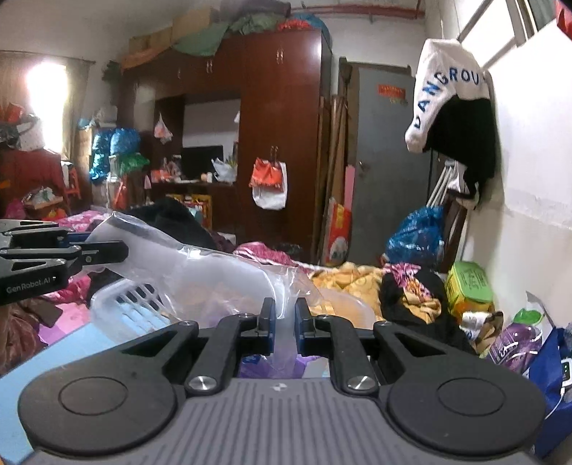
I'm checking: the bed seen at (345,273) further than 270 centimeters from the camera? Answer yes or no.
No.
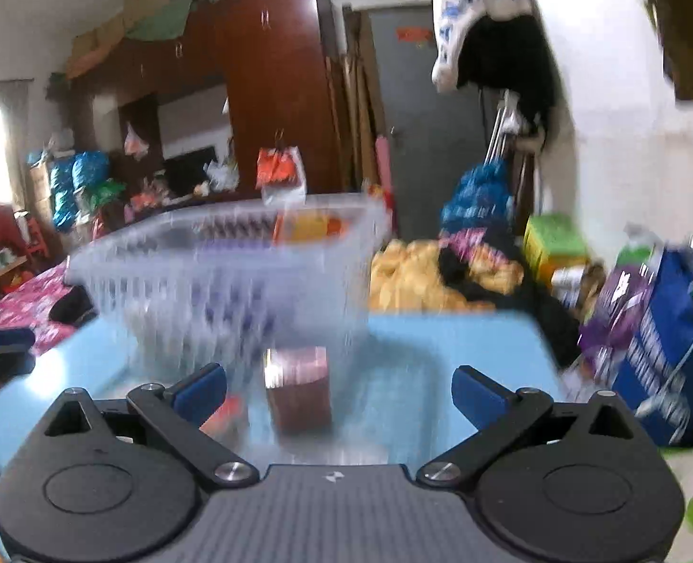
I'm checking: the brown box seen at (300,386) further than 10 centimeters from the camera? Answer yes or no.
Yes.
